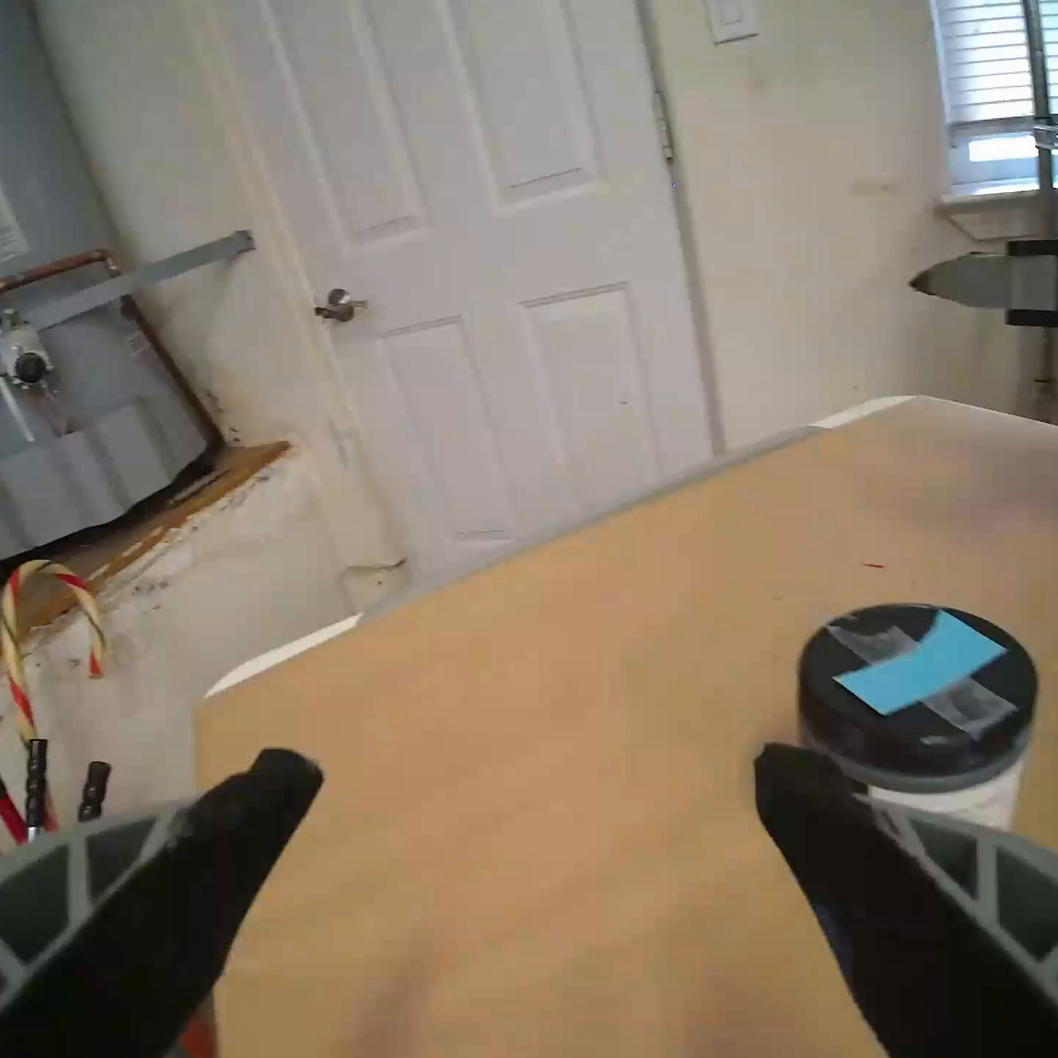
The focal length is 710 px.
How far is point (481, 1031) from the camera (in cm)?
22.5
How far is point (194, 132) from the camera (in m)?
1.33
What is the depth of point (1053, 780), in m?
0.25
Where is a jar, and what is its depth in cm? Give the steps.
Pixel: (917, 717)
Edge pixels: (796, 676), (1031, 730)
Apparent size = √((1031 - 796)² + (730 - 676)²) = 241 px
Actual size ≈ 6.8 cm
Depth = focal length · actual size / apparent size = 710 · 6.8 / 241 = 20.0 cm
